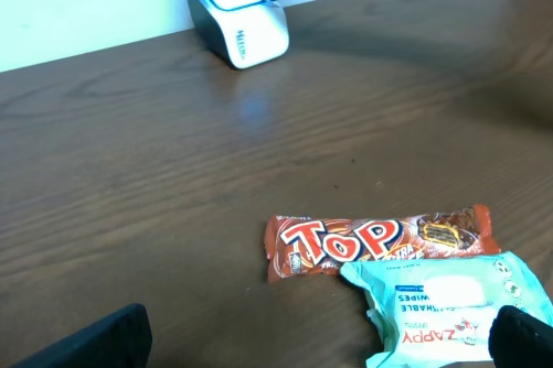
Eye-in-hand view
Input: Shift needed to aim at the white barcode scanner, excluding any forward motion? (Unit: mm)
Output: Left: 87 mm; up: 65 mm.
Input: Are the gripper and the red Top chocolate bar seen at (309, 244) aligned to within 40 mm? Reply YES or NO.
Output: NO.
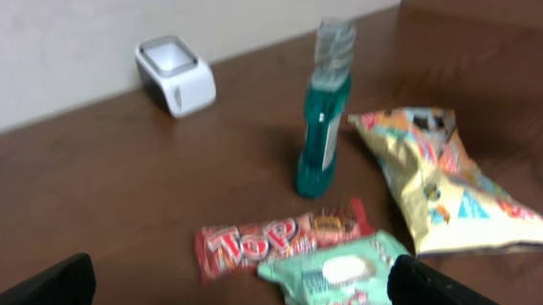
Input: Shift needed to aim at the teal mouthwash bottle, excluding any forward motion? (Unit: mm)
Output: Right: 79 mm; up: 13 mm.
